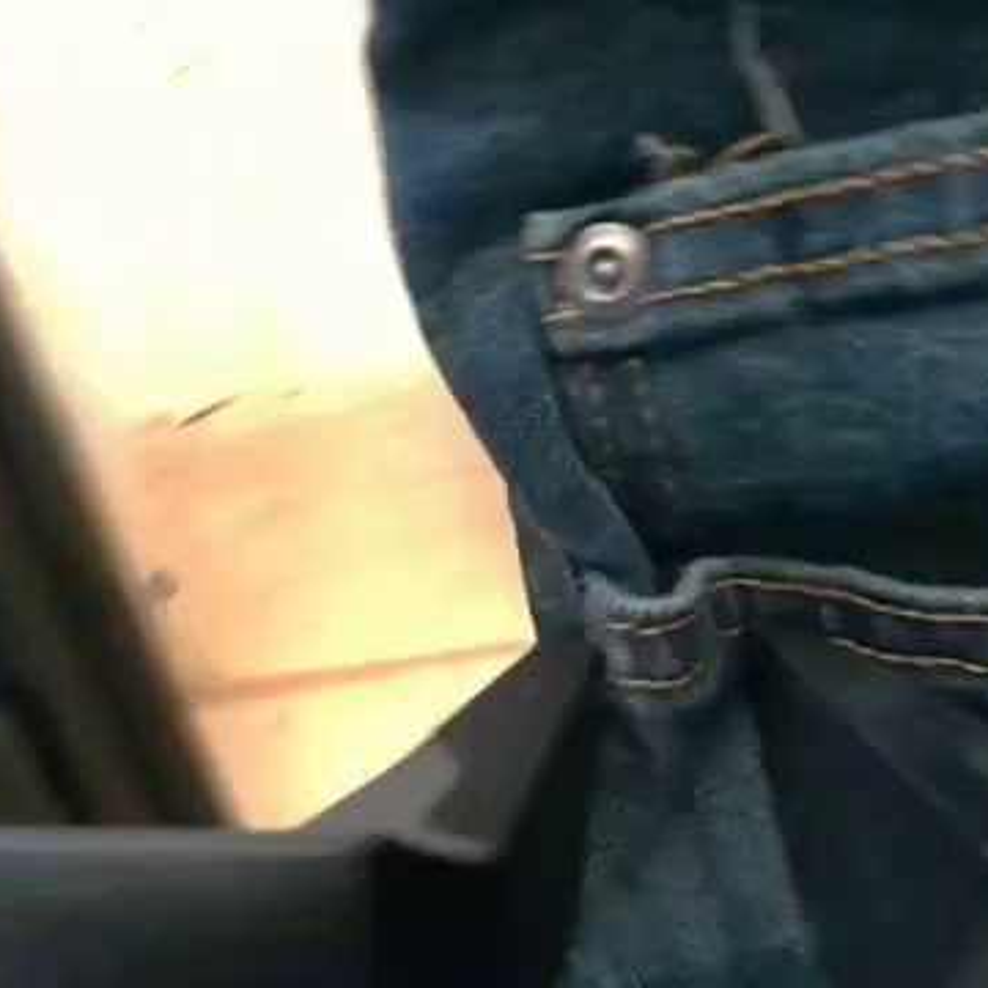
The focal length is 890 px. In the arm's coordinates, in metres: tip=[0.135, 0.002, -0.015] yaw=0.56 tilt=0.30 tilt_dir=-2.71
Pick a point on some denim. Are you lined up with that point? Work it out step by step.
Denim: pixel (978, 470)
Where the gripper would land: (673, 657)
Error right in the picture ≈ 0.031 m
Error up in the picture ≈ 0.028 m
Picture right, in the arm's axes = (cos(yaw), sin(yaw)) = (cos(0.56), sin(0.56)) = (0.847, 0.531)
Picture up, in the arm's axes = (-sin(yaw), cos(yaw)) = (-0.531, 0.847)
Move = error right × picture right + error up × picture up = 0.031 × (0.847, 0.531) + 0.028 × (-0.531, 0.847) = (0.011, 0.040) m
Goal = tip + move = (0.135, 0.002) + (0.011, 0.040) = (0.146, 0.042) m
Length of the move = √(0.011² + 0.040²) = 0.041 m
Lined up (within 0.02 m)? 0.041 ≥ 0.02, so no
